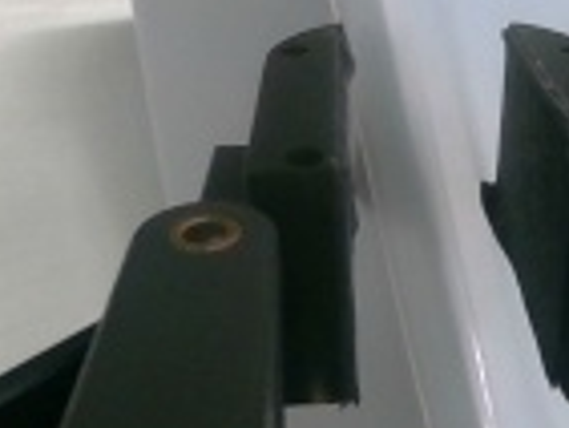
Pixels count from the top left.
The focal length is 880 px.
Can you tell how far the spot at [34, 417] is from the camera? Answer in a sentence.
That's 6.8 centimetres.
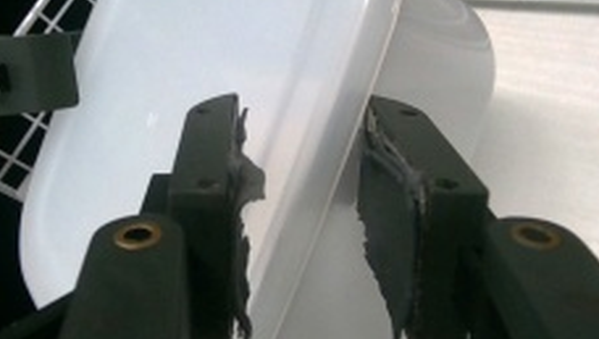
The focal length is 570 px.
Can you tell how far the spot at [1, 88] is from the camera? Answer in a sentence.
That's 16.2 centimetres.
